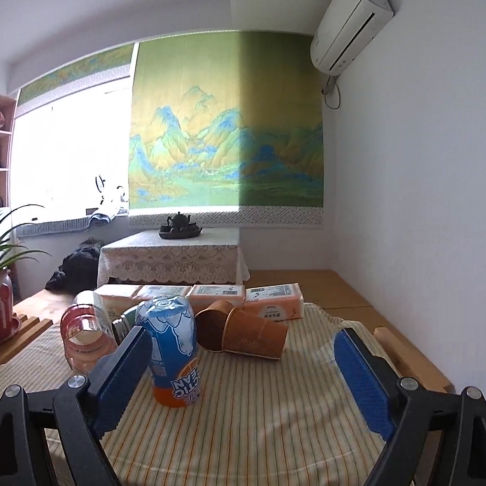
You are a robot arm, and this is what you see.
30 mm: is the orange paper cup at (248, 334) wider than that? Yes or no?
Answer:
Yes
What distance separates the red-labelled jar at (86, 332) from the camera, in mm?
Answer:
273
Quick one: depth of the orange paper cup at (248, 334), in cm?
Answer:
34.1
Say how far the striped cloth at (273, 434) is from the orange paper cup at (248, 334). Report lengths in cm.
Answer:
14.9
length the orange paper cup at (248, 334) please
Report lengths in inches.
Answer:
3.4
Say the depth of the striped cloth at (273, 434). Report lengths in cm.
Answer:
21.7
